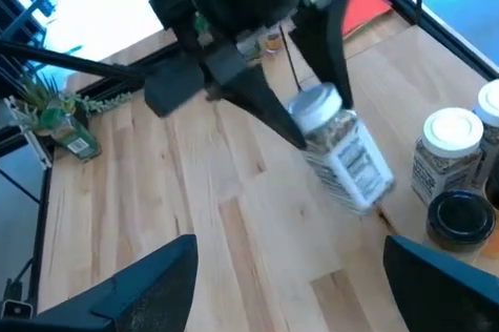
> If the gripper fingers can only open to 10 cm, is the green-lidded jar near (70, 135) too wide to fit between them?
Nope
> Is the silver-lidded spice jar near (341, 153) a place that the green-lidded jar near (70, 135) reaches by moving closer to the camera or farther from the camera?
Closer
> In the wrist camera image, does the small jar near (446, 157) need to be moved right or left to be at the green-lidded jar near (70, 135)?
Left
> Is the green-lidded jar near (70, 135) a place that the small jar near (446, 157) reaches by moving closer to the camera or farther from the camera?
Farther
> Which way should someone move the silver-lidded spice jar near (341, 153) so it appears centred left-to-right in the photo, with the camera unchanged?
Left
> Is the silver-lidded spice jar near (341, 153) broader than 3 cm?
Yep
